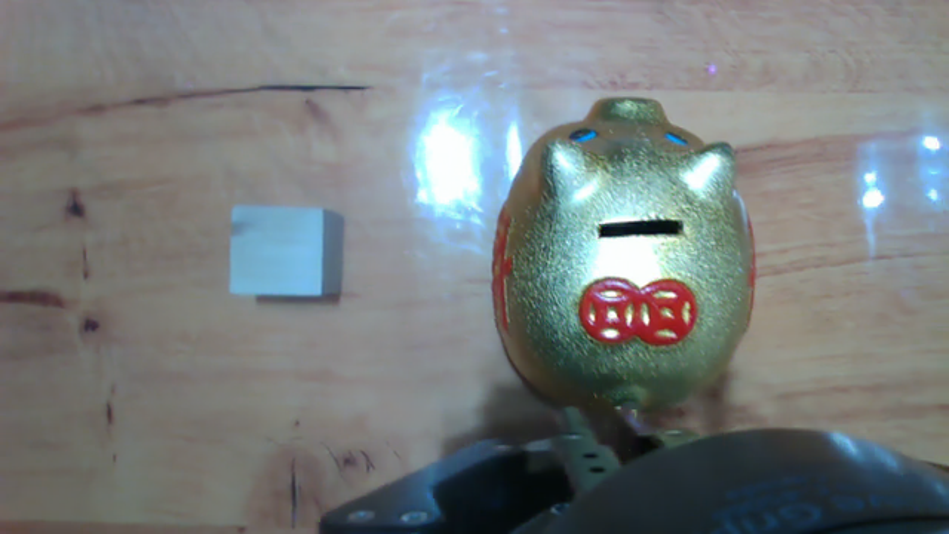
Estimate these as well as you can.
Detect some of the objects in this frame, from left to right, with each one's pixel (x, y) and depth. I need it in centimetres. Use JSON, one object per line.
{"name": "white cube block", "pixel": [275, 251], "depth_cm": 37.0}
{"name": "gold piggy bank", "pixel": [623, 270], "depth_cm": 29.3}

